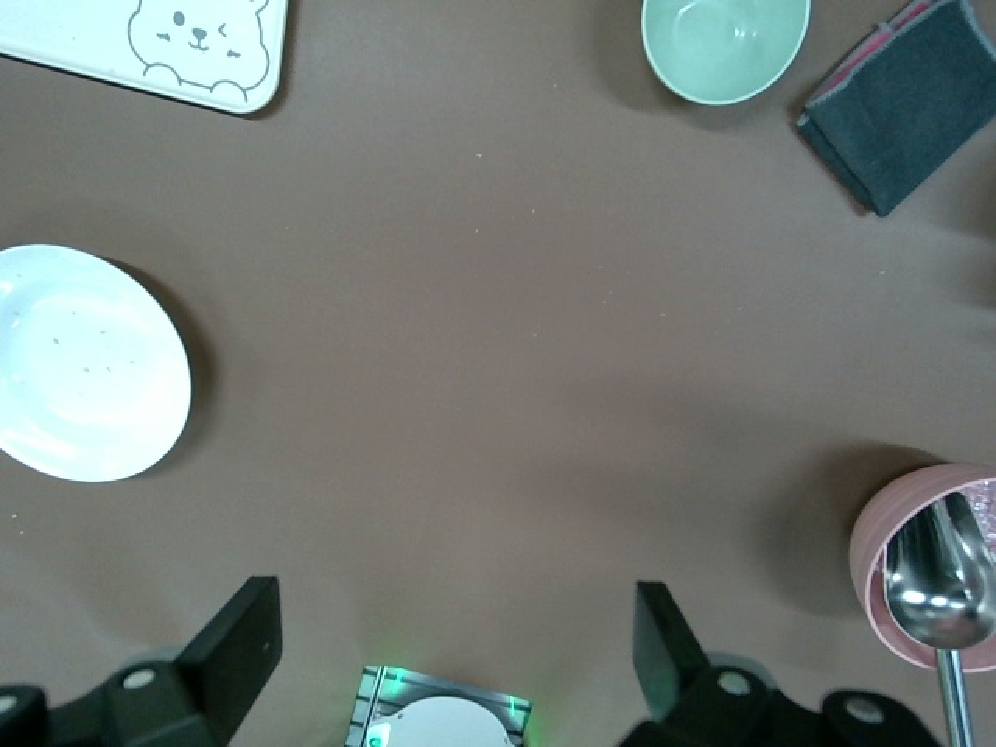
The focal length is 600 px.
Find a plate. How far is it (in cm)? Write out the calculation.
Pixel: (95, 369)
Edge pixels: (95, 257), (95, 481)
Size in pixels = 481 - 257 = 224 px
Real size ≈ 21.4 cm
Depth = focal length * real size / size in pixels = 600 * 21.4 / 224 = 57.3 cm
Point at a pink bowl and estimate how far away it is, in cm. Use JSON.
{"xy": [918, 489], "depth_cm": 52.5}
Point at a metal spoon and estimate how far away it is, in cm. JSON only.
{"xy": [939, 561], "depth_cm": 54.5}
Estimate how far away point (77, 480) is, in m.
0.57
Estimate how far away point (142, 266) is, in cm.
55.1
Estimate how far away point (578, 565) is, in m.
0.63
